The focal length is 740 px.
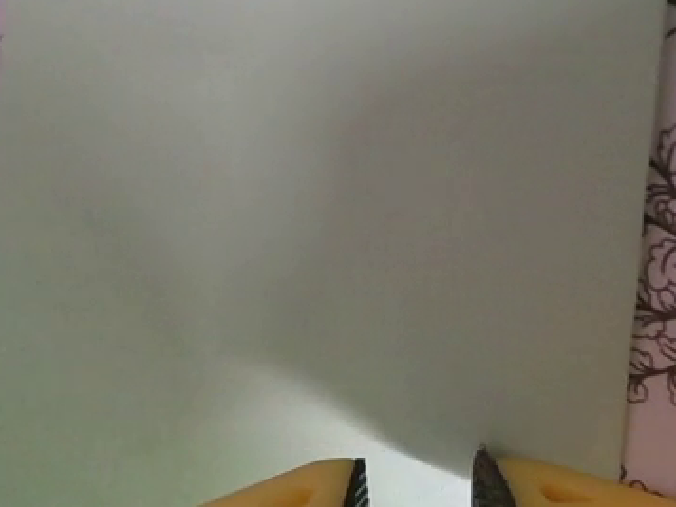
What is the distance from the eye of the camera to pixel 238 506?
0.079m

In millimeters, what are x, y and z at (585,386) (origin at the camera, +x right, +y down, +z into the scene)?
(26, 14, 77)

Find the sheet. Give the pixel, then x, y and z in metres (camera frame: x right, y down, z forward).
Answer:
(321, 131), at (-0.002, -0.014, 0.088)

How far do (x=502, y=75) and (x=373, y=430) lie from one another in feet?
0.177

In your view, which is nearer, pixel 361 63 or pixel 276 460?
pixel 361 63

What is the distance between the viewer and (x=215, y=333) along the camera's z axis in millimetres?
119

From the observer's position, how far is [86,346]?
0.468 feet

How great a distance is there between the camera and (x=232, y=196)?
0.103 metres

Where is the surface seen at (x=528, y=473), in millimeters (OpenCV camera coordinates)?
(21, 24, 81)

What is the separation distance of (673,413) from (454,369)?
0.026 m

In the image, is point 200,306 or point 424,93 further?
point 200,306

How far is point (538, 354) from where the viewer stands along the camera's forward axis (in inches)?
3.11

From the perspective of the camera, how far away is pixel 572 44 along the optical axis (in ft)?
0.207

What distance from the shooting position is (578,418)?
0.079 m

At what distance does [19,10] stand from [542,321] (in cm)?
9.7

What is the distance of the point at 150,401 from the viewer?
137 mm

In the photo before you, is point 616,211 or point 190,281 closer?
point 616,211

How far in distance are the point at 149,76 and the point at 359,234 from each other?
0.040 m
